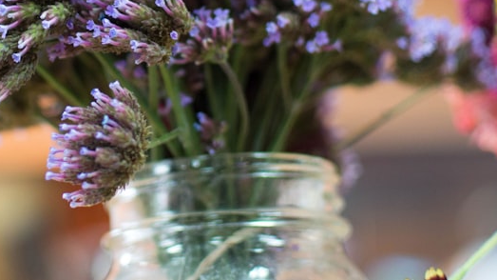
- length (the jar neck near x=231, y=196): 7.0cm
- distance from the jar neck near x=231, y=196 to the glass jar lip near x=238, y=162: 1.1cm
